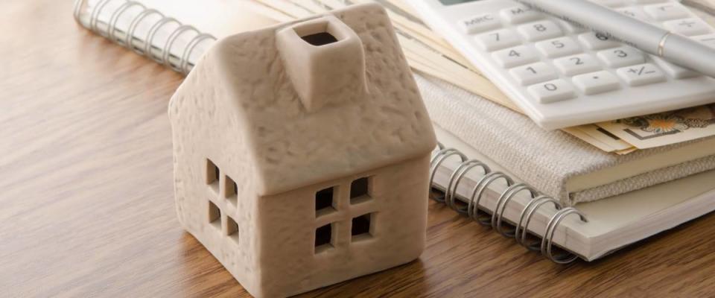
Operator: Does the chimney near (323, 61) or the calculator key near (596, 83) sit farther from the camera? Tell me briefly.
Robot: the calculator key
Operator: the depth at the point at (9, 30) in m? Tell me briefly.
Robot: Somewhere near 0.608 metres.
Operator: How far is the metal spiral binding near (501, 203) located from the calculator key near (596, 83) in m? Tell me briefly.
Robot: Roughly 0.050 metres.
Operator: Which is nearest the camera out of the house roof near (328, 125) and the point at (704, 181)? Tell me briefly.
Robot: The house roof near (328, 125) is in front.
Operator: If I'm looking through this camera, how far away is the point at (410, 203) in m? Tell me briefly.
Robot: Its depth is about 0.453 metres.
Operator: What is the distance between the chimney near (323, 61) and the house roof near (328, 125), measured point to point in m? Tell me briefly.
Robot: I'd say 0.018 metres.
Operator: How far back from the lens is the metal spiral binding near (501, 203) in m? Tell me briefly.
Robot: That's 0.481 metres.
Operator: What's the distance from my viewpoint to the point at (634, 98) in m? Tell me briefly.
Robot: Depth: 0.499 metres.
